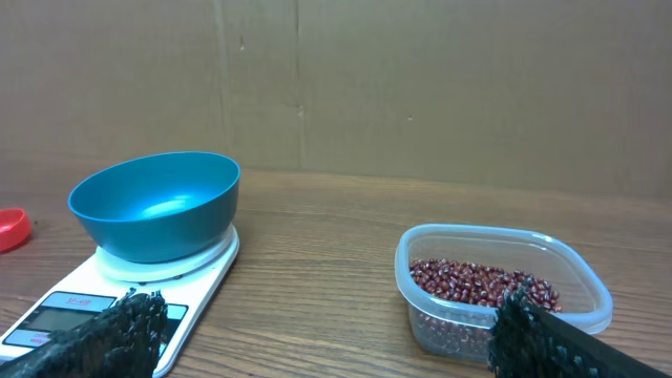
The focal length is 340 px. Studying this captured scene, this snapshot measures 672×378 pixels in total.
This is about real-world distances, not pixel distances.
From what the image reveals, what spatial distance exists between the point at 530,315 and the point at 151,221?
0.298 meters

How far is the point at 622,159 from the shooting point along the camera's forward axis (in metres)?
0.538

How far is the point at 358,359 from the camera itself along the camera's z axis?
285 millimetres

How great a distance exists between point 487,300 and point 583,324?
66 millimetres

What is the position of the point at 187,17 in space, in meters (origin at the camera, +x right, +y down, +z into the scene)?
(-0.245, -0.287, 0.570)

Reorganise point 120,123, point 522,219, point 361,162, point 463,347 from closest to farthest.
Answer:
point 463,347, point 522,219, point 361,162, point 120,123

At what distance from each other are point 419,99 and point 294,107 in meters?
0.214

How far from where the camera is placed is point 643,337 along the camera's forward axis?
0.997ft

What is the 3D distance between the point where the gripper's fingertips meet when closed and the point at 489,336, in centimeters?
21.0

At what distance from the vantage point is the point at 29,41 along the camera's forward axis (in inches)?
25.03

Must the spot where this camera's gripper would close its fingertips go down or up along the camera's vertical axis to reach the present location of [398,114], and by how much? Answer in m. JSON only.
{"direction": "up", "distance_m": 0.157}

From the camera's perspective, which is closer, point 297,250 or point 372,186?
point 297,250

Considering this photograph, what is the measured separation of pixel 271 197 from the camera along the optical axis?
0.549 metres

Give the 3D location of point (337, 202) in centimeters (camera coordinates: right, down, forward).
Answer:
(0.7, 2.3, 53.5)

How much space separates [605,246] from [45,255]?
699mm

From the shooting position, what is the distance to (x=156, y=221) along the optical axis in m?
0.298

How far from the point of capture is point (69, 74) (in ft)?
2.131

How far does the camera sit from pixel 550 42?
49.1 centimetres

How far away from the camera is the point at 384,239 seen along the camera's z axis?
445mm

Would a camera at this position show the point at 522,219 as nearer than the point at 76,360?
No

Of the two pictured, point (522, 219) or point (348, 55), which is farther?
point (348, 55)

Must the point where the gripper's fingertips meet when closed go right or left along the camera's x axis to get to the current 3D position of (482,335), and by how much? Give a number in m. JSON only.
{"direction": "right", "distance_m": 0.112}

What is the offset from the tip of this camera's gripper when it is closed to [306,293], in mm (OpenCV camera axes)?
(-28, 76, 261)

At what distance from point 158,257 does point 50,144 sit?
0.611 meters

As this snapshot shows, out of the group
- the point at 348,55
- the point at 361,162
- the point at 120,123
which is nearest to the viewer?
the point at 348,55

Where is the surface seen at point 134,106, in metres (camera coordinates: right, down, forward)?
(-0.383, -0.156, 0.654)

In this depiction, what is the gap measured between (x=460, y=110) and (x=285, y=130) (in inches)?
11.93
